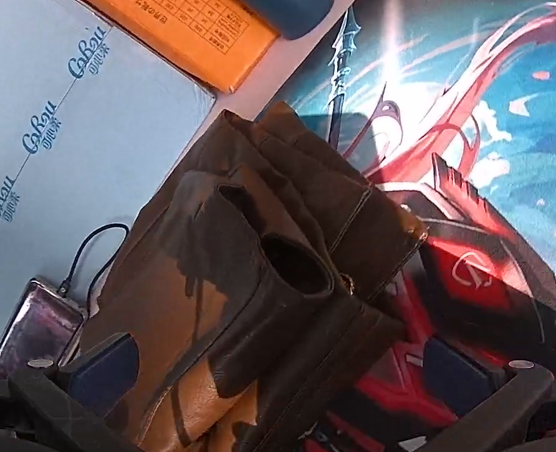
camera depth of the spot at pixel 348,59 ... 305 mm
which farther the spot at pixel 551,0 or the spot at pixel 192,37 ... the spot at pixel 192,37
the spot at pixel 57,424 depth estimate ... 67 mm
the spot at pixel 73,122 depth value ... 414 mm
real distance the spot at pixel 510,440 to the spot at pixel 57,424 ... 77 mm
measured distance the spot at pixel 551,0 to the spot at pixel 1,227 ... 493 mm
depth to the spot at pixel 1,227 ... 416 mm
